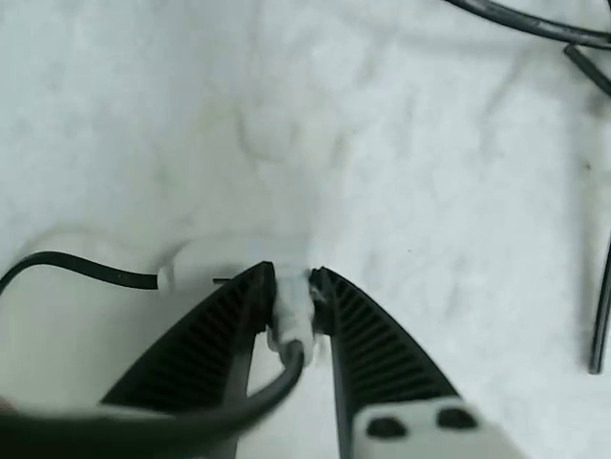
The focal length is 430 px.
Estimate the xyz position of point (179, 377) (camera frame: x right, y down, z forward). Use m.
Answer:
(-0.024, 0.031, 0.088)

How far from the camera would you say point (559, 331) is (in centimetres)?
14.3

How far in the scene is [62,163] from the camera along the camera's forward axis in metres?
0.151

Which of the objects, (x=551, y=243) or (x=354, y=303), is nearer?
(x=354, y=303)

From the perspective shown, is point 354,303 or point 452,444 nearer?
point 452,444

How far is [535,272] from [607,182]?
1.36 inches

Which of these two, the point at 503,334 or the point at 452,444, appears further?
the point at 503,334

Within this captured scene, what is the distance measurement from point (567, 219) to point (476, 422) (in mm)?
87

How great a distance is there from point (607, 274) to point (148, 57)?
161mm

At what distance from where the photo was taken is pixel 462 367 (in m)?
0.149

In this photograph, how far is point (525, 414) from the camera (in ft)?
0.490

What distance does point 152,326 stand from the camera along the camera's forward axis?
0.512 feet

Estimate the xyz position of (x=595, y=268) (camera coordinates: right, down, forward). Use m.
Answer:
(0.093, 0.014, 0.138)

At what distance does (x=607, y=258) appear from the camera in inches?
5.36

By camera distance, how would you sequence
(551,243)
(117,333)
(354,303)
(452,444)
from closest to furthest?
(452,444) → (354,303) → (551,243) → (117,333)

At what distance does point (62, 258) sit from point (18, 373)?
51mm

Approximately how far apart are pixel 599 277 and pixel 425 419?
97mm

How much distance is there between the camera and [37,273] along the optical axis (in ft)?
0.514

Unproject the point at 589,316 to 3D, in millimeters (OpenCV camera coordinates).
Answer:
(94, 30, 141)

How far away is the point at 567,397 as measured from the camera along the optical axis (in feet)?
0.481

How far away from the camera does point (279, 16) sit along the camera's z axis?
13.4 centimetres

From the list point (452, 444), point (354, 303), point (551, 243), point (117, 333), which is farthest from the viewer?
point (117, 333)
